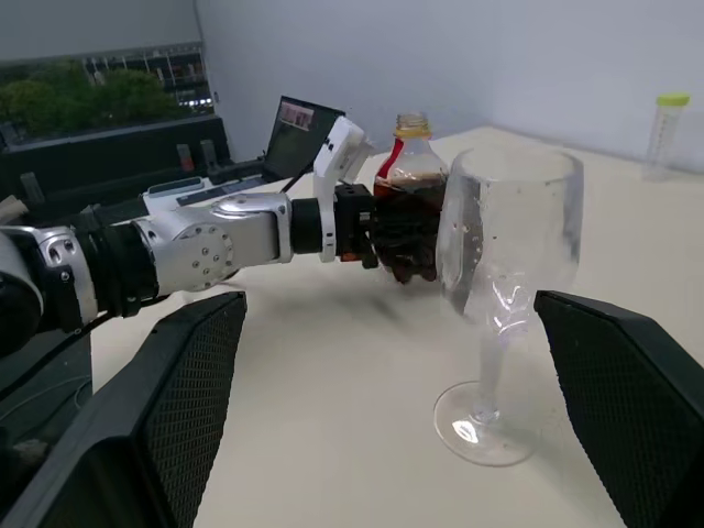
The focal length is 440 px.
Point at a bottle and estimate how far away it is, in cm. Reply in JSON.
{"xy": [410, 194], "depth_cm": 36.0}
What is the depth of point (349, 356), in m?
0.345
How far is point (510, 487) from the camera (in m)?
0.246
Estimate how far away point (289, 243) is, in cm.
36.4
